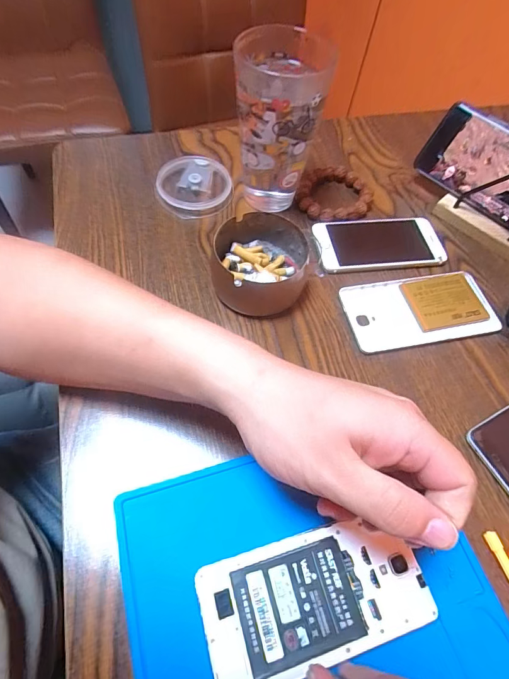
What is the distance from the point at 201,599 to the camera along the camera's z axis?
23.1 centimetres

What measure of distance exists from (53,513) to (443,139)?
2.013ft

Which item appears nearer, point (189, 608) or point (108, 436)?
point (189, 608)

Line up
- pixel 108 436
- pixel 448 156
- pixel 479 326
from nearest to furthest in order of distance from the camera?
1. pixel 108 436
2. pixel 479 326
3. pixel 448 156

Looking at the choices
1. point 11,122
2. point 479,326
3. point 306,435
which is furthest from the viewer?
point 11,122

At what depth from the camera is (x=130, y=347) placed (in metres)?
0.227

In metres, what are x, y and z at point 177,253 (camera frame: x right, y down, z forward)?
(-0.077, -0.086, 0.379)

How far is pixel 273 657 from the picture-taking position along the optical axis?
0.222 meters

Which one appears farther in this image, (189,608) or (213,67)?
(213,67)

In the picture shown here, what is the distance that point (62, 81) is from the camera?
1.127 m

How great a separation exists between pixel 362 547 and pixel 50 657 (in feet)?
1.062

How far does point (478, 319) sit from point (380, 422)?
25.1 centimetres

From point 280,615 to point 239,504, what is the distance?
0.069 metres

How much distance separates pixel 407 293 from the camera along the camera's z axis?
372 mm

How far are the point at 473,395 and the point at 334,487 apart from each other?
0.706 ft

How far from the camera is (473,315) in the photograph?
0.363 meters

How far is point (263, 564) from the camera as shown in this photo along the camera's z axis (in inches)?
9.58

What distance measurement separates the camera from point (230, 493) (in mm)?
268

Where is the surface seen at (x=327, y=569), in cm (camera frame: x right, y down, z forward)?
(4.7, 15.0, 24.6)

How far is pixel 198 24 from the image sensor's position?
0.961 metres

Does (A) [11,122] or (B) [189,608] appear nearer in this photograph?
(B) [189,608]

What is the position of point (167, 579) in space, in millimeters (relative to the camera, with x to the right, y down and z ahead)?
(-56, 153, 241)

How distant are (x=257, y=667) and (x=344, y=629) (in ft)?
0.185
